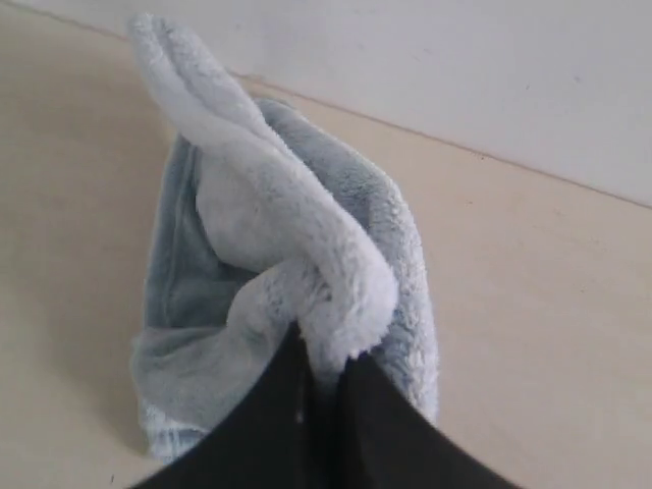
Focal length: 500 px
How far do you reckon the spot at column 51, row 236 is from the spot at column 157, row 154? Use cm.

10.3 centimetres

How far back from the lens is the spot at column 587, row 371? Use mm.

397 millimetres

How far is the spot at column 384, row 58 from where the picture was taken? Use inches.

14.5 inches

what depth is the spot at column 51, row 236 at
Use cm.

39.2 centimetres

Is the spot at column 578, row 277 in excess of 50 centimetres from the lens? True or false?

False

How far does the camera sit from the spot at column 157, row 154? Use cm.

42.3 centimetres

